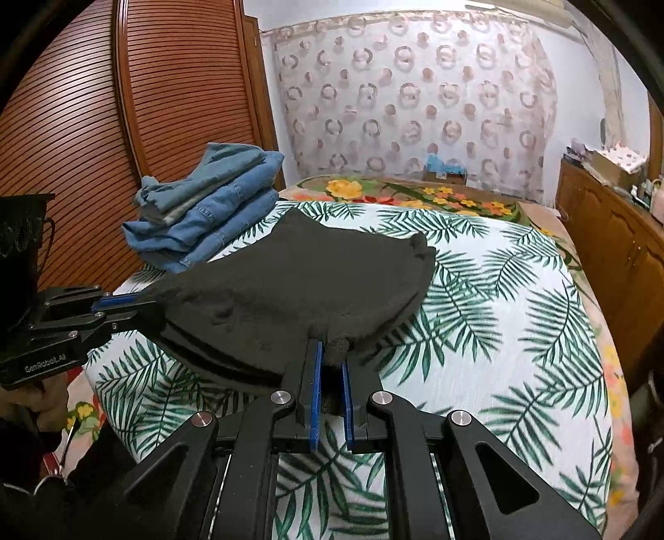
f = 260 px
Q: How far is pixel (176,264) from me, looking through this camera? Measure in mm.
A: about 331 mm
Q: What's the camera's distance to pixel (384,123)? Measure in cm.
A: about 161.0 cm
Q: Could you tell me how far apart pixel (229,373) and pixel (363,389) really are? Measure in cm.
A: about 11.3 cm
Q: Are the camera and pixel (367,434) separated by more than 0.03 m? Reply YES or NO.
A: YES
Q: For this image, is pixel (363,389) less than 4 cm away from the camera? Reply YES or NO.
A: NO
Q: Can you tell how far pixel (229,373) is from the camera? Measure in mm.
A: about 163 mm
